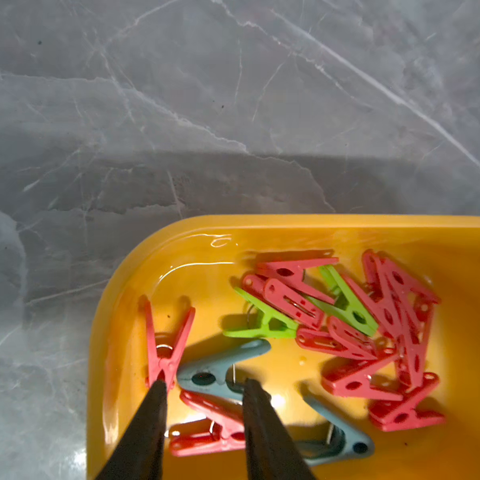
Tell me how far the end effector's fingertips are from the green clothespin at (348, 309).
0.124 meters.

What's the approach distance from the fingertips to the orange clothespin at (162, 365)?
0.046 meters.

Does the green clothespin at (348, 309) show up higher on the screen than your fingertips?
Yes.

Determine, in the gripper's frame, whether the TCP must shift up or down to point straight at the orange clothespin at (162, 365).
Down.

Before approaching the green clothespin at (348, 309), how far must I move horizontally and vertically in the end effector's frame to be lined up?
Right 0.092 meters / down 0.030 meters.

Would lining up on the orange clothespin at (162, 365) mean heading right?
No.

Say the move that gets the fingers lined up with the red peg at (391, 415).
Right 0.122 meters / down 0.090 meters.

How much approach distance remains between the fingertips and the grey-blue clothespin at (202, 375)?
0.048 meters.

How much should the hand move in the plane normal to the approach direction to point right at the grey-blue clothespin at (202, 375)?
Left 0.005 meters / down 0.053 meters.

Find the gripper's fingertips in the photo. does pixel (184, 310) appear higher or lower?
Higher.

